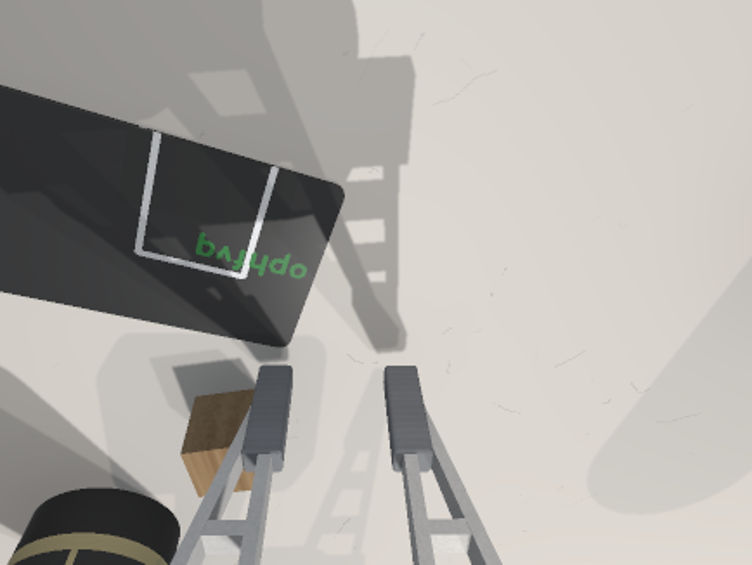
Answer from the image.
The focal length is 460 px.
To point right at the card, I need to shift 50 mm to the left and 51 mm up.
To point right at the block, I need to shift 35 mm to the left and 12 mm down.
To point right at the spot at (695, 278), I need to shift 107 mm to the right and 23 mm up.
